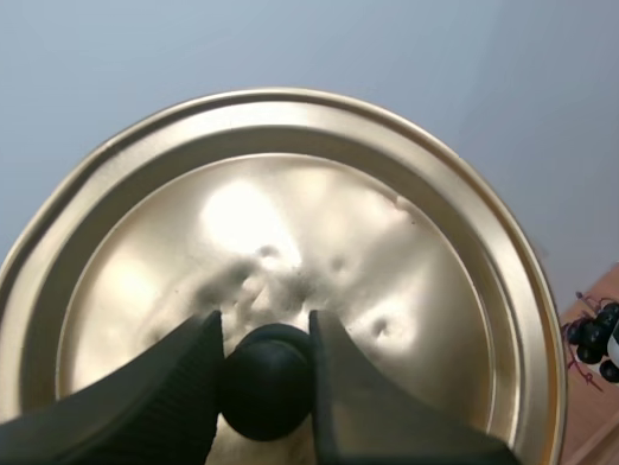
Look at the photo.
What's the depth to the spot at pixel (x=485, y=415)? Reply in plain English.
The distance between the lens and the spot at pixel (x=485, y=415) is 5.6 inches.

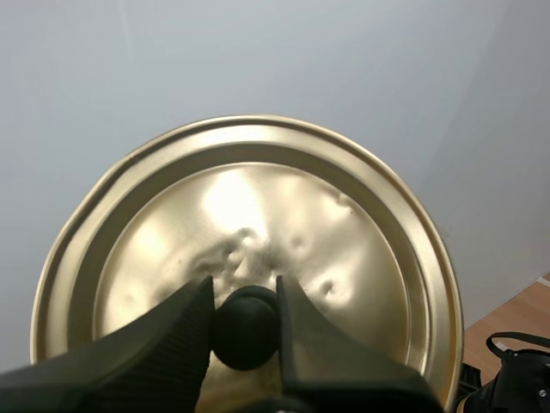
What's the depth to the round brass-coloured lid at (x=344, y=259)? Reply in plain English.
The distance between the lens and the round brass-coloured lid at (x=344, y=259) is 5.7 inches.

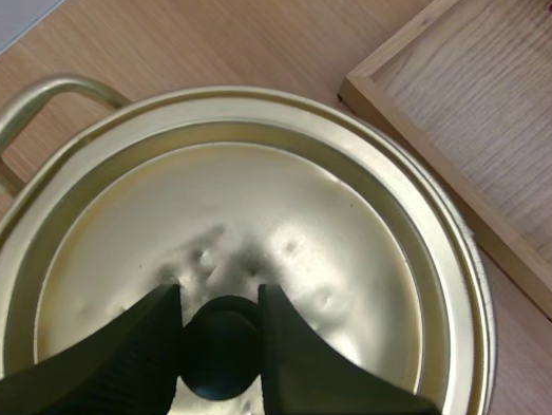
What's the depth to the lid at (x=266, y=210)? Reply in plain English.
The distance between the lens and the lid at (x=266, y=210) is 5.7 inches.

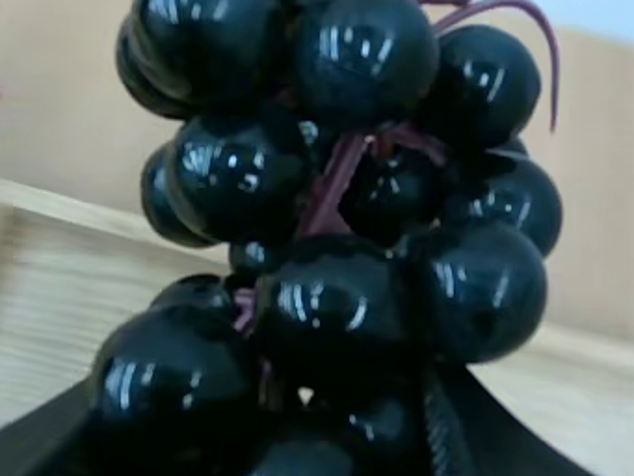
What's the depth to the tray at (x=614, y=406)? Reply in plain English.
The distance between the lens and the tray at (x=614, y=406) is 10.8 inches.

